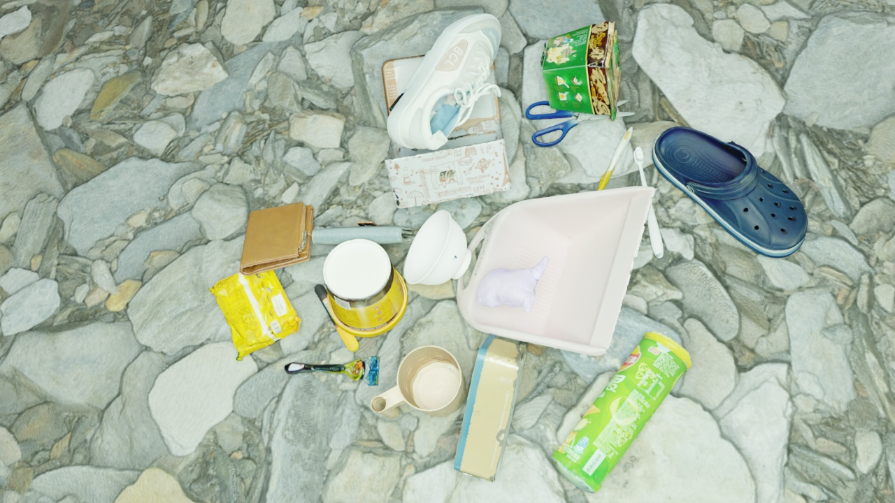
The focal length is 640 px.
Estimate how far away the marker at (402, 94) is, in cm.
94.2
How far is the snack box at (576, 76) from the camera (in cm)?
99.7
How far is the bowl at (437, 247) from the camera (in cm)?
93.6
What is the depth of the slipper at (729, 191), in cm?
91.4
